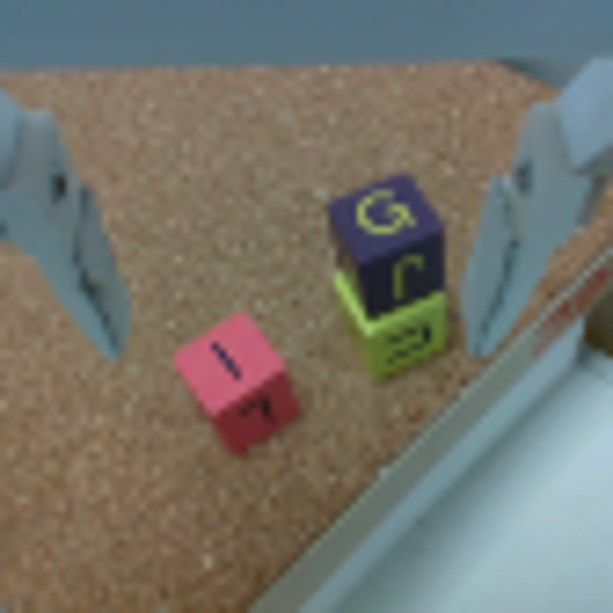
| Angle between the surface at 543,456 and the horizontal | 2° |
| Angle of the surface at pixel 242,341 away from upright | 88° |
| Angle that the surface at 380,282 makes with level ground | 86° |
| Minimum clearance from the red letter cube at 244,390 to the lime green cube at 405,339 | 1.2 inches |
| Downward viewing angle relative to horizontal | 53° |
